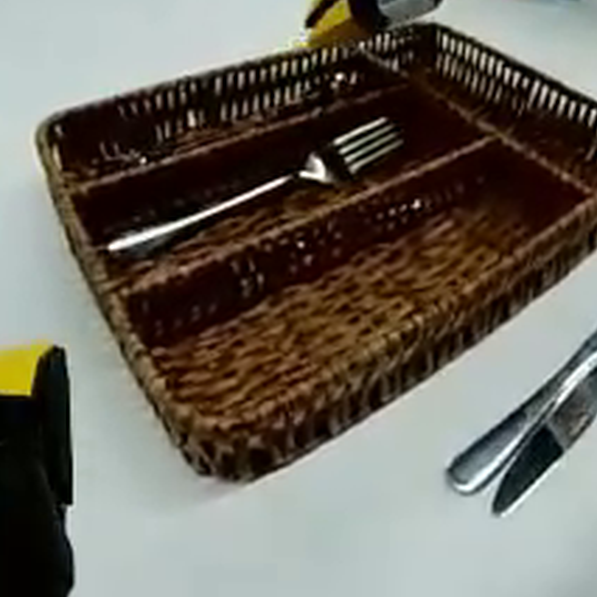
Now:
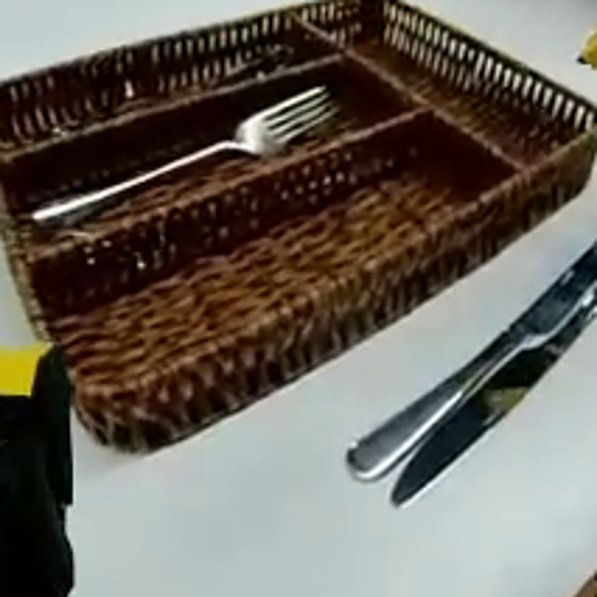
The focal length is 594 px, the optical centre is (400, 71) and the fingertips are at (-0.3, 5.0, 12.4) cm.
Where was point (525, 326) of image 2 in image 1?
out of view
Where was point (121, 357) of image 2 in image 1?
[214, 387]
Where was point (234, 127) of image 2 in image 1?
[303, 157]
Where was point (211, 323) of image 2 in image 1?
[303, 351]
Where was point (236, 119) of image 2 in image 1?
[305, 149]
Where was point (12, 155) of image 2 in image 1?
[87, 186]
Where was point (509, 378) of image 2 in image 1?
[587, 392]
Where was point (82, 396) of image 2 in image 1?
[195, 427]
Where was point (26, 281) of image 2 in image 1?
[121, 316]
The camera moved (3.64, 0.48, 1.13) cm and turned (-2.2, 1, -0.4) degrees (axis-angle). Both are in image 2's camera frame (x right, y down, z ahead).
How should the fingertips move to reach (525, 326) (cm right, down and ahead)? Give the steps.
Same point in image 1: out of view, so can't triangulate
Depth by eye ≈ 27.8 cm
Right of the camera ≈ 6.4 cm
Down from the camera ≈ 13.0 cm
From the fingertips = (right, down, depth) − fingertips = (6.4, 13.0, 27.8) − (-0.3, 5.0, 12.4) = (6.7, 8.0, 15.4) cm
Between the fingers? no
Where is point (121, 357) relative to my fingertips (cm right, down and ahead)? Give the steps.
Same point in image 1: (214, 387)
Lens distortion: too large to triangulate
Depth by eye ≈ 22.1 cm
Right of the camera ≈ -12.4 cm
Down from the camera ≈ 12.7 cm
From the fingertips = (right, down, depth) − fingertips = (-12.4, 12.7, 22.1) − (-0.3, 5.0, 12.4) = (-12.1, 7.7, 9.7) cm
Between the fingers? no
